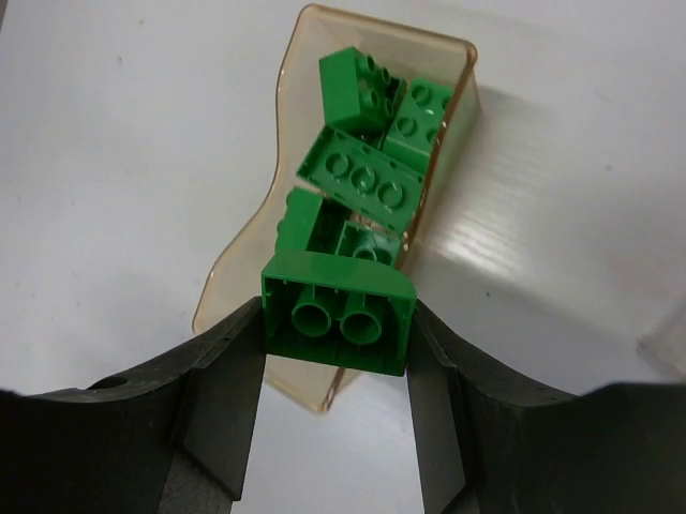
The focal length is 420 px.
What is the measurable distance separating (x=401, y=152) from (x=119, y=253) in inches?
9.05

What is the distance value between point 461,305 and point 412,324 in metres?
0.104

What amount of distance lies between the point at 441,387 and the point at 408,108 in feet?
0.515

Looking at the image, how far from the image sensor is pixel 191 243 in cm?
28.5

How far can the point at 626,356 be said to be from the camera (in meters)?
0.189

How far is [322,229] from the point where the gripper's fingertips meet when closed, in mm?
75

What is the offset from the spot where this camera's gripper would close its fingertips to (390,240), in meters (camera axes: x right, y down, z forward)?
(0.025, -0.026, 0.058)

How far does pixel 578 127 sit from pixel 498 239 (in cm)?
6.3

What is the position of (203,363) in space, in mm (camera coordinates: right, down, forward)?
(-31, 23, 86)

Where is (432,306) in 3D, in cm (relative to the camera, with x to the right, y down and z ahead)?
(4.2, 2.8, 22.3)

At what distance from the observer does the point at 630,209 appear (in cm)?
18.8

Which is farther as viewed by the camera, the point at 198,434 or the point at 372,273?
the point at 372,273

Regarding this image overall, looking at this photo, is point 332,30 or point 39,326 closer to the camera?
point 332,30

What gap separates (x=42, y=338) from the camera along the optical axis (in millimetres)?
348

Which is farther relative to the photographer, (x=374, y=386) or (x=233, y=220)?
(x=233, y=220)

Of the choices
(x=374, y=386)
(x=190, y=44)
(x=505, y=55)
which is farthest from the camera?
(x=190, y=44)

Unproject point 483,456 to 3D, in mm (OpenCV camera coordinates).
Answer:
(18, 28, 57)

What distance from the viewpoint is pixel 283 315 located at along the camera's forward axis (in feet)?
0.464

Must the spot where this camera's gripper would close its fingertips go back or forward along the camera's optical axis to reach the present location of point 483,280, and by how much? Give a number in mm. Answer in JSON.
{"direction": "forward", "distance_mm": 63}

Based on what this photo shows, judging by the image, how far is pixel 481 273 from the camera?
0.213 meters

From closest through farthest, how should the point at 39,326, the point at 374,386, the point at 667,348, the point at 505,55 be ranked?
the point at 667,348, the point at 505,55, the point at 374,386, the point at 39,326

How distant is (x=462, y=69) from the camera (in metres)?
0.163

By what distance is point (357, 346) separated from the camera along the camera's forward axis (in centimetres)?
14.0

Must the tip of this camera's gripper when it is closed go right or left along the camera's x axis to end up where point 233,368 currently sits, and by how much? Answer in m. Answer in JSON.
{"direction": "left", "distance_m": 0.022}

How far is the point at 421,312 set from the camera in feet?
0.411

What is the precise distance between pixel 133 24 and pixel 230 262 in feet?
0.642

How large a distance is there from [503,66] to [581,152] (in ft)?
0.188
